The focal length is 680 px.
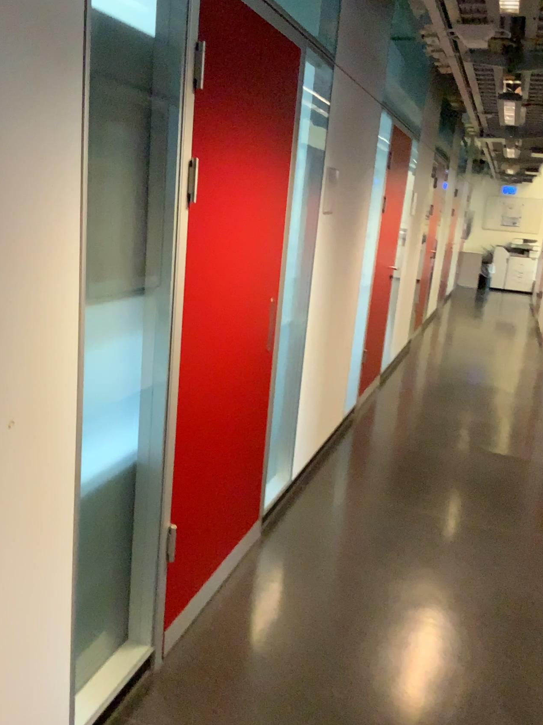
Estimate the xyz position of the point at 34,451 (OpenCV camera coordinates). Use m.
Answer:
(-0.50, 0.19, 1.44)

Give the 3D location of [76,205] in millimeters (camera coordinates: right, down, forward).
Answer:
(-418, -336, 1459)

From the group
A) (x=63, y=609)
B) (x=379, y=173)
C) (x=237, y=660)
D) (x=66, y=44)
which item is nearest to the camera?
(x=66, y=44)

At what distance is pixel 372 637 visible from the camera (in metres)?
2.52

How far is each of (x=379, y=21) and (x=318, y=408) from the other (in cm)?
229

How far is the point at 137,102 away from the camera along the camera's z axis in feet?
6.03

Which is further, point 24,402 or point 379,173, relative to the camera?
point 379,173

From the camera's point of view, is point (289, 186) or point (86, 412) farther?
point (289, 186)

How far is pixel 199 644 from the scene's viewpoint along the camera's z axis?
2.39m

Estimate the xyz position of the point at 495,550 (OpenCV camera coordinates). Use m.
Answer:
(1.07, 0.90, 3.28)

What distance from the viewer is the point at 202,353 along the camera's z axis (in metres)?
2.25

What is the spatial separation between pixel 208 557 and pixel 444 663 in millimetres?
919

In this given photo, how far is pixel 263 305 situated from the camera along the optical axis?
9.15ft

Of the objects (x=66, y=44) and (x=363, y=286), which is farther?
(x=363, y=286)

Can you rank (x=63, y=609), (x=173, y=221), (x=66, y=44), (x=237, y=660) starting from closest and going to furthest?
(x=66, y=44) → (x=63, y=609) → (x=173, y=221) → (x=237, y=660)

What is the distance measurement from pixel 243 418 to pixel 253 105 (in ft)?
3.89

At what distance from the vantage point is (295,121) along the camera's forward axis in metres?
2.86

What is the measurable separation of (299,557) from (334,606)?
0.38 m

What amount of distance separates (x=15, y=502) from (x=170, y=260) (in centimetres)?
82

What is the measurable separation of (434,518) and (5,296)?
282 cm

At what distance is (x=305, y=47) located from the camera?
2725 mm

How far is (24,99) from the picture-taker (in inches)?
48.9

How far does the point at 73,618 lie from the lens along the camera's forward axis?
171cm
